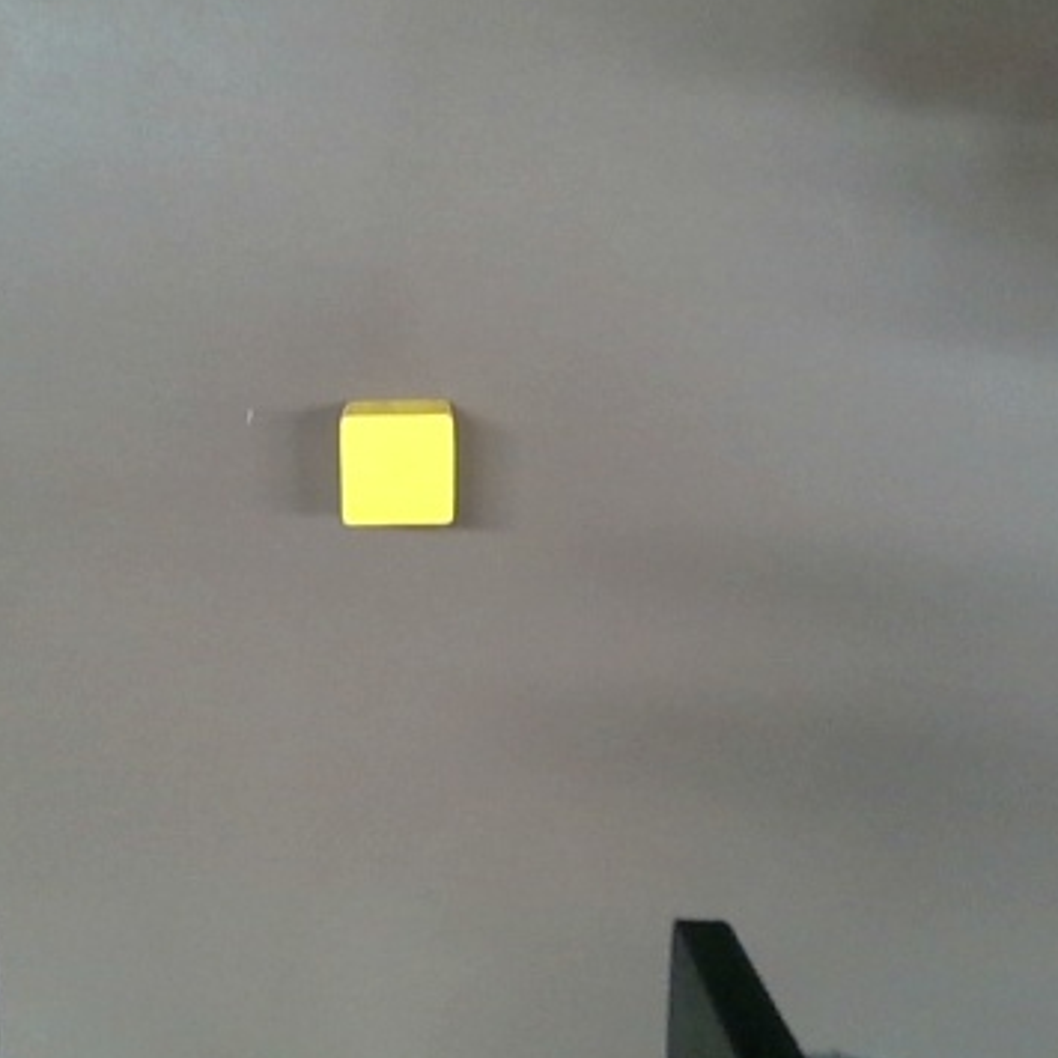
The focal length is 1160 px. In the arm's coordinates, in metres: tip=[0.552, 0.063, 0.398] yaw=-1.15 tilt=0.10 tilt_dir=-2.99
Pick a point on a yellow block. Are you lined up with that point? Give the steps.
Yellow block: pixel (394, 442)
Where the gripper would land: (407, 494)
Offset right in the image ~ -0.005 m
Offset up in the image ~ 0.023 m
Image right, in the arm's axes = (cos(yaw), sin(yaw)) = (cos(-1.15), sin(-1.15)) = (0.408, -0.913)
Image up, in the arm's axes = (-sin(yaw), cos(yaw)) = (0.913, 0.408)
Move = offset right * image right + offset up * image up = -0.005 * (0.408, -0.913) + 0.023 * (0.913, 0.408) = (0.019, 0.014) m
New position = tip + move = (0.552, 0.063) + (0.019, 0.014) = (0.571, 0.077) m
Distance to move = sqrt(0.019**2 + 0.014**2) = 0.024 m
Lined up (within 0.02 m)? 0.024 >= 0.02, so no
